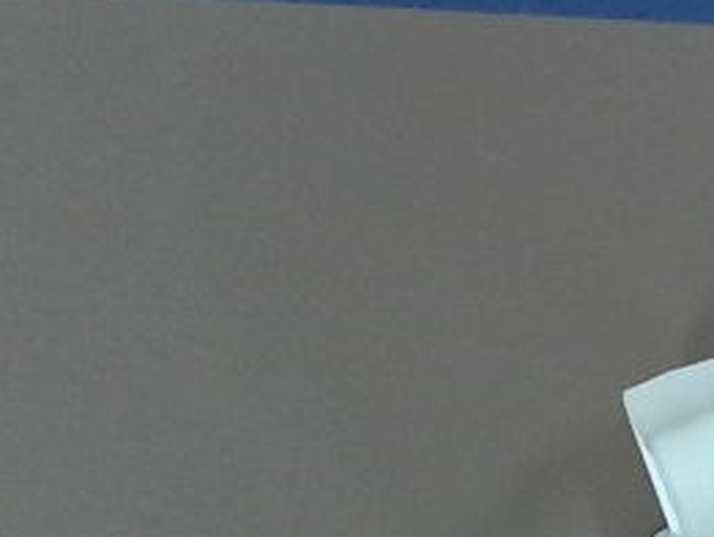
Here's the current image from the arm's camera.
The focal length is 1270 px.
(1) What's the z-distance of pixel x=447, y=294 from the camera?
Solution: Estimated at 9.6 in.
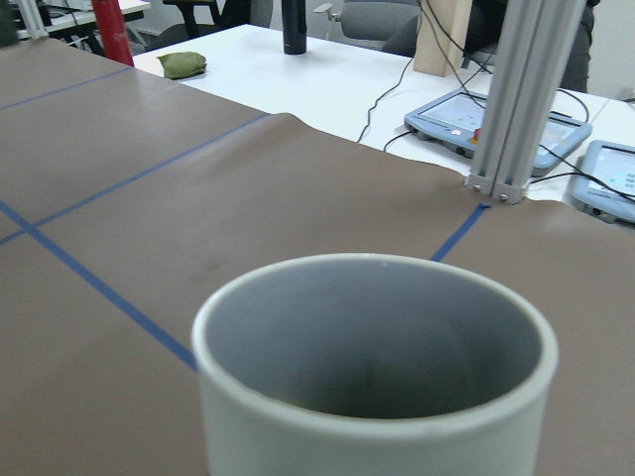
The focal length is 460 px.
(2) What's the z-distance of pixel x=564, y=48 from the camera?
Solution: Estimated at 17.0 in.
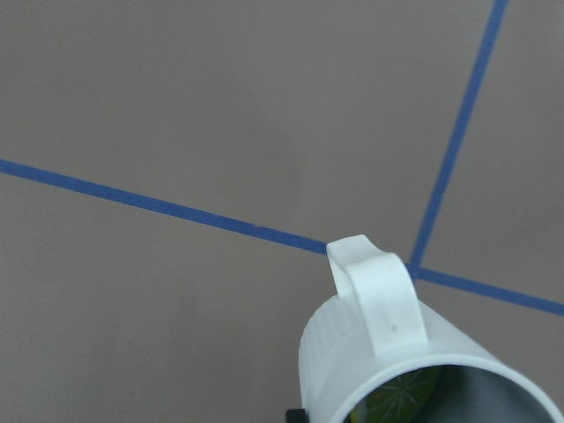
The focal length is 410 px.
(3) What's the z-distance of pixel x=190, y=348 from the camera?
Solution: Estimated at 13.4 in.
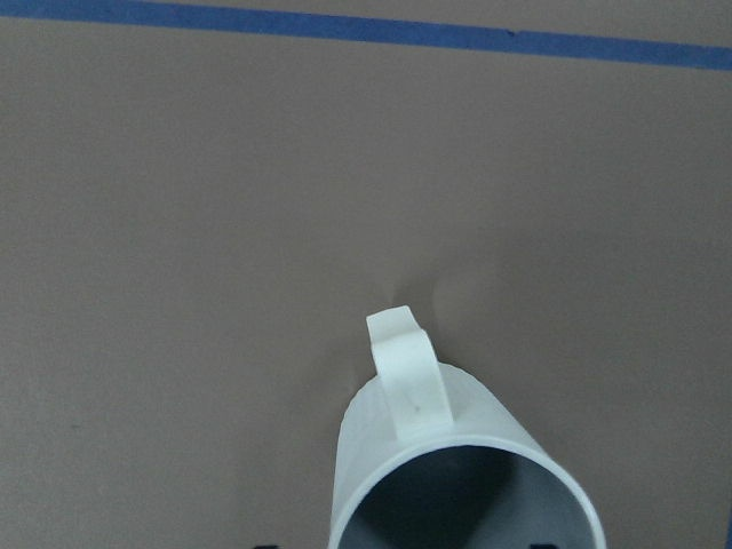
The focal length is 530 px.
(4) What's the z-distance of pixel x=126, y=204 from the camera?
Solution: Estimated at 9.2 in.
